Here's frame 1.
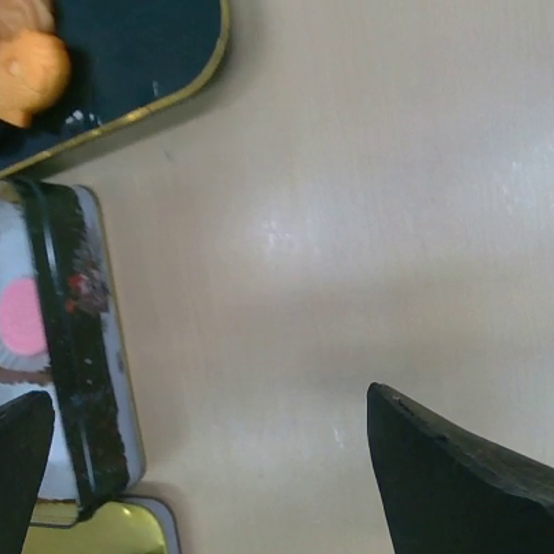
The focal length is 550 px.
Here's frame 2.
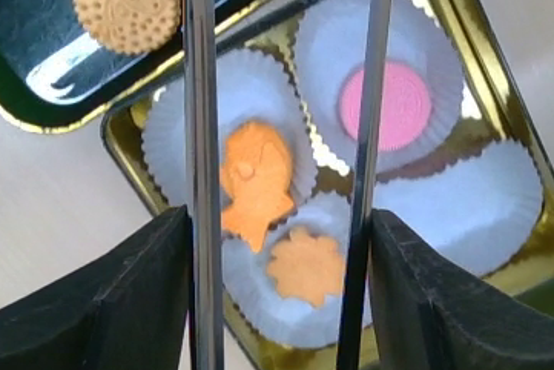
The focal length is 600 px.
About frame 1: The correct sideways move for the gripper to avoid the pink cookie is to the right.
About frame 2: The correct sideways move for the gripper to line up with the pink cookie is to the right.
